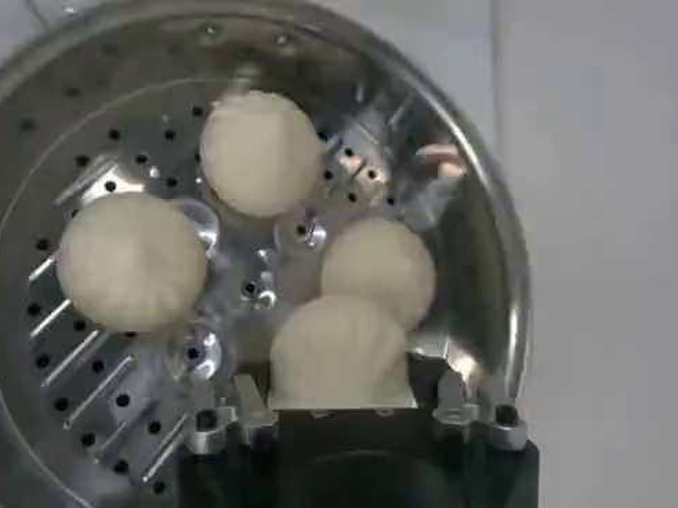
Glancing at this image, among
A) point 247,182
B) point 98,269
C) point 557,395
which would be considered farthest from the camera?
point 557,395

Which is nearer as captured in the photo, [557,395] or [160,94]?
[160,94]

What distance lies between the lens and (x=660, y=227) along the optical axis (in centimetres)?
44.7

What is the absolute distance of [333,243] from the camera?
11.04 inches

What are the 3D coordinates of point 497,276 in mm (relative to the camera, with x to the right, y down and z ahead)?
(93, 13, 267)

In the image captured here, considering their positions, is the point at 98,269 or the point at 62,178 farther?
the point at 62,178

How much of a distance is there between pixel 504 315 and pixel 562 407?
0.727 feet

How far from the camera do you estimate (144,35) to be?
0.234 m

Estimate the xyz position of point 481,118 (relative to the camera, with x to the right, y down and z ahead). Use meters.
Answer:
(0.174, -0.167, 0.562)

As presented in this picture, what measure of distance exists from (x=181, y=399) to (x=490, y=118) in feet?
1.615

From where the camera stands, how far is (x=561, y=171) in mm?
481

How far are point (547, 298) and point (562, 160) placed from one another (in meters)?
0.146

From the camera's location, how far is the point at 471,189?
278 millimetres

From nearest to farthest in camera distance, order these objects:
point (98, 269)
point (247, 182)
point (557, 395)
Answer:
point (98, 269) → point (247, 182) → point (557, 395)

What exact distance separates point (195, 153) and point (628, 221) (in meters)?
0.397

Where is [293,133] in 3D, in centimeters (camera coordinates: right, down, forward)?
(-2.6, -6.7, 25.3)

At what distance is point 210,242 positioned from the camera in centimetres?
26.9

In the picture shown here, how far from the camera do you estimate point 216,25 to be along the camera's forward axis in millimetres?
251

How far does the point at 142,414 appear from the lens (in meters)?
0.236

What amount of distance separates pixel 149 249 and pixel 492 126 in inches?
18.67

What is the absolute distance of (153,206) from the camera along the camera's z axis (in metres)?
0.227

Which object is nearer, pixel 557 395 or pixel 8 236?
pixel 8 236

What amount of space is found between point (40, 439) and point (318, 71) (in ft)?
0.840
